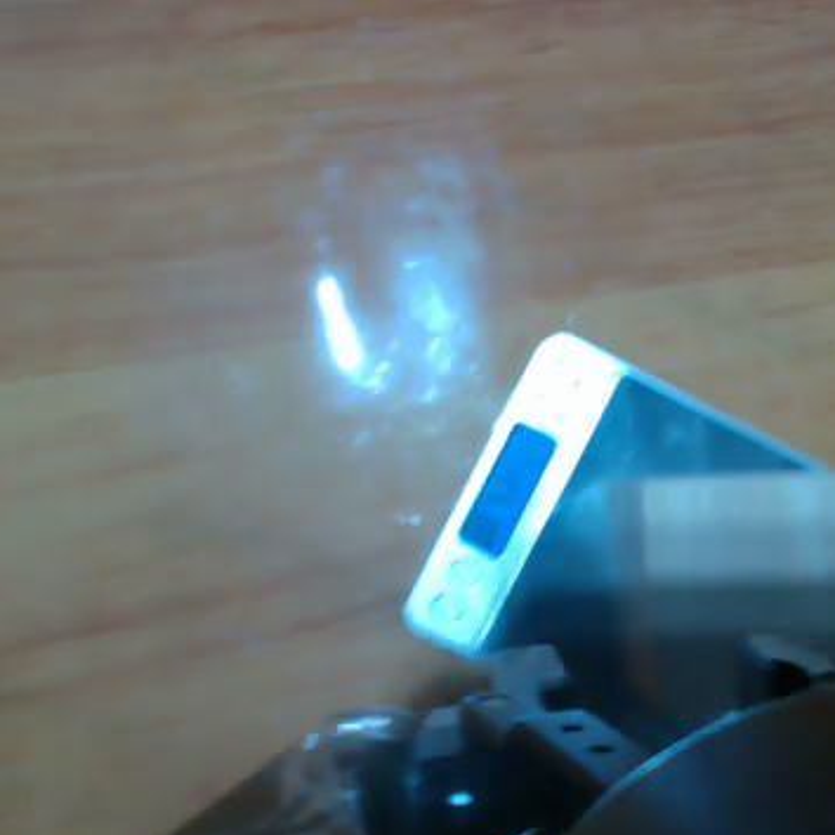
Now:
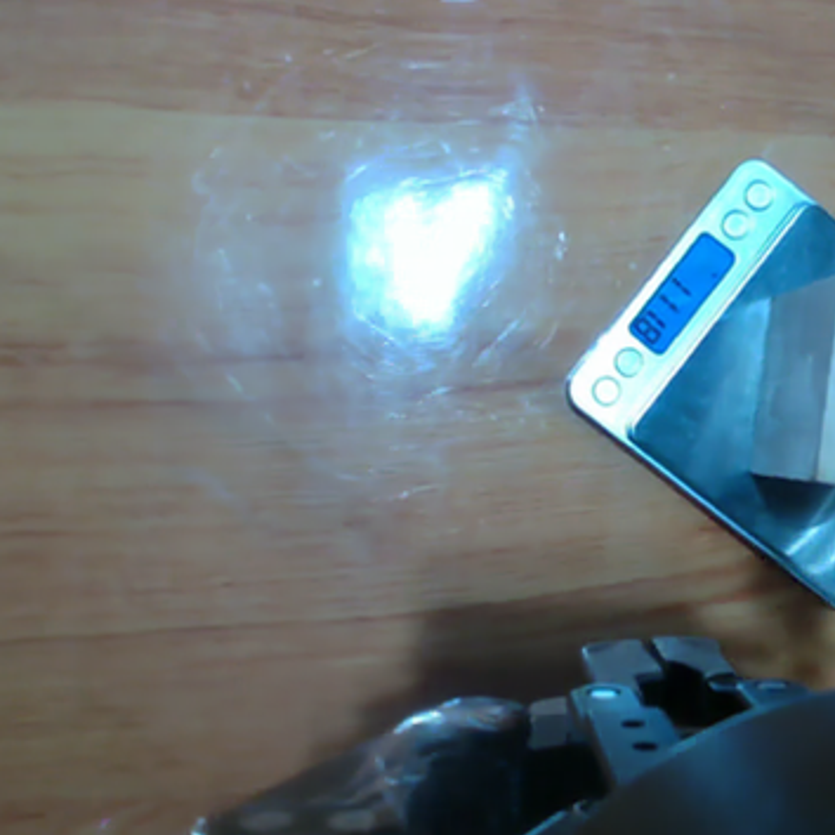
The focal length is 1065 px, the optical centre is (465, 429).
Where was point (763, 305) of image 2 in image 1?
[594, 490]
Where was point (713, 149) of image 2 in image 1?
[517, 325]
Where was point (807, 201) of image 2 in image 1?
[621, 370]
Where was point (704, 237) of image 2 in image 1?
[518, 427]
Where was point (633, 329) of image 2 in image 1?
[463, 535]
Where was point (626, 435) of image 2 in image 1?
[475, 648]
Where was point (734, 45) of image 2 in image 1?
[521, 213]
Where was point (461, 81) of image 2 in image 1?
[238, 302]
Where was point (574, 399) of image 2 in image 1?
[414, 624]
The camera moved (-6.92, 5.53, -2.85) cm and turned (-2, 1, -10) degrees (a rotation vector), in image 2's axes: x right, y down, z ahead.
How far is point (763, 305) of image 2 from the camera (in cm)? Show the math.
Same point in image 1: (594, 490)
Lens distortion: small
Corrected for the turn = (594, 490) rotated by (2, -1, 10) degrees = (566, 473)
Parallax in x = 566 - 763 = -197 px
Pixels from centre = 566 - 465 = 101 px
Depth = (focal length · move right - pixels from centre · move ahead) / parallax = (1065 · (-6.92) - 101 · (-2.85)) / (-197) = (-7369.8 - (-287.85)) / (-197) = -7081.95 / (-197) = 35.9 cm
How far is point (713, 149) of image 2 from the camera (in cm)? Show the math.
Same point in image 1: (517, 325)
Lens distortion: small
Corrected for the turn = (517, 325) rotated by (2, -1, 10) degrees = (519, 297)
Parallax in x = 519 - 713 = -194 px
Pixels from centre = 519 - 465 = 54 px
Depth = (focal length · move right - pixels from centre · move ahead) / parallax = (1065 · (-6.92) - 54 · (-2.85)) / (-194) = (-7369.8 - (-153.9)) / (-194) = -7215.9 / (-194) = 37.2 cm
